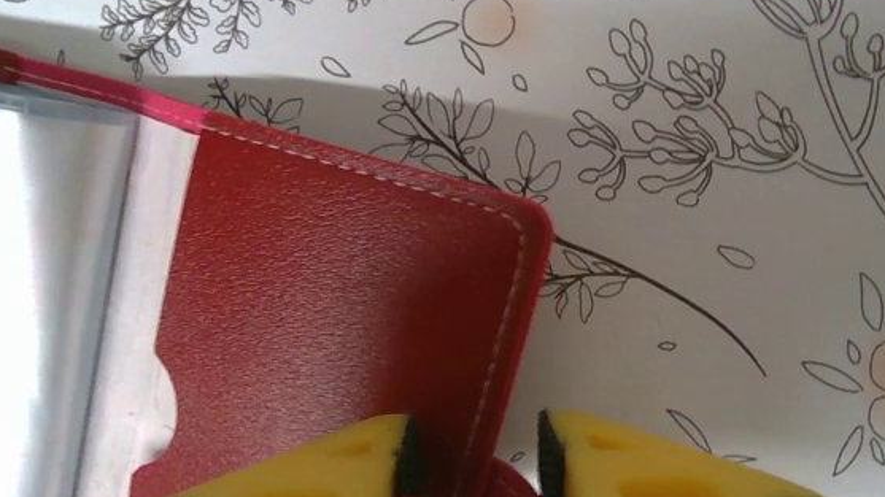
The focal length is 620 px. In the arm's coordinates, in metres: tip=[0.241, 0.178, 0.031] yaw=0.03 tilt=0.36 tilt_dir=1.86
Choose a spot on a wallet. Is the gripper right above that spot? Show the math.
Wallet: at (316, 288)
Where the gripper would land: (483, 418)
Offset right in the picture ~ -0.029 m
Offset up in the picture ~ 0.020 m
Picture right, in the arm's axes = (cos(yaw), sin(yaw)) = (cos(0.03), sin(0.03)) = (1.000, 0.030)
Picture up, in the arm's axes = (-sin(yaw), cos(yaw)) = (-0.030, 1.000)
Move = offset right * picture right + offset up * picture up = -0.029 * (1.000, 0.030) + 0.020 * (-0.030, 1.000) = (-0.030, 0.019) m
New position = tip + move = (0.241, 0.178) + (-0.030, 0.019) = (0.211, 0.197) m
Distance to move = sqrt((-0.030)**2 + 0.019**2) = 0.036 m
Lined up (within 0.02 m)? 0.036 >= 0.02, so no
